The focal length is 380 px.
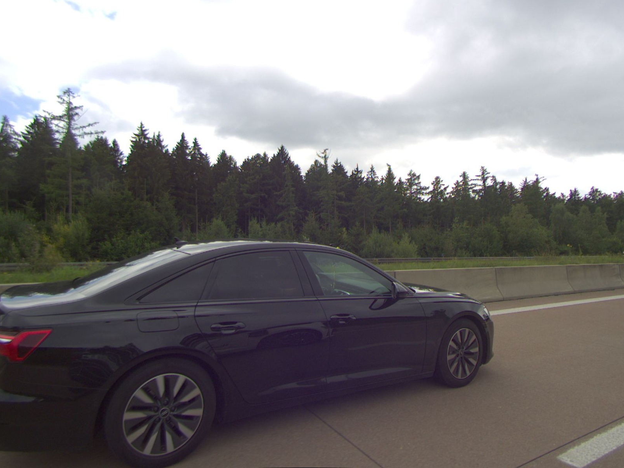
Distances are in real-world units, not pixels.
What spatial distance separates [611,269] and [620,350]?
10.3 m

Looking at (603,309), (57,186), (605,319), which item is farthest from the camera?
(57,186)

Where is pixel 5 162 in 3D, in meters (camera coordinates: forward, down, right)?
(76.08, -13.71, -61.27)

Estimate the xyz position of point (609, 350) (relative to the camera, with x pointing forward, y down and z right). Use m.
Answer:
(5.30, 1.54, 4.07)

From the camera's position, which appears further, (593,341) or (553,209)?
(553,209)

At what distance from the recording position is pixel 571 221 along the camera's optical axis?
80.2m

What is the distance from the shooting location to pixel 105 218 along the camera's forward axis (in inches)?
1447

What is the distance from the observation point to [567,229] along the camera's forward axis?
78.7 metres

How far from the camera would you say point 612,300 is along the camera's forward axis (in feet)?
31.6

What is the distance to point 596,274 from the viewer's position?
42.4 ft

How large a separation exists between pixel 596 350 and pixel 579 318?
7.70ft

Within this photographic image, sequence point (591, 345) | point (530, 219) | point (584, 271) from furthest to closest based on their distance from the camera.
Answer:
1. point (530, 219)
2. point (584, 271)
3. point (591, 345)

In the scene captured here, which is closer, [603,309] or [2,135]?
[603,309]

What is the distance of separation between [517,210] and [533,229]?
4.42 m

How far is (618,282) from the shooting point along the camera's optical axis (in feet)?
43.8

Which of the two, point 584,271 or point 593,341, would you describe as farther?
point 584,271

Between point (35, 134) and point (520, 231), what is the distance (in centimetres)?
9649

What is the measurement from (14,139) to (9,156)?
645 cm

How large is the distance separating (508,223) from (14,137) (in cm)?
9956

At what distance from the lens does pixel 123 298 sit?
317 centimetres

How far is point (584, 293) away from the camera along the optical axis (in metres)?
11.0

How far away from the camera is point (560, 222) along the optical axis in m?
79.7

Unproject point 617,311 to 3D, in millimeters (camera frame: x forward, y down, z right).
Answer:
(8199, 1583, 6462)
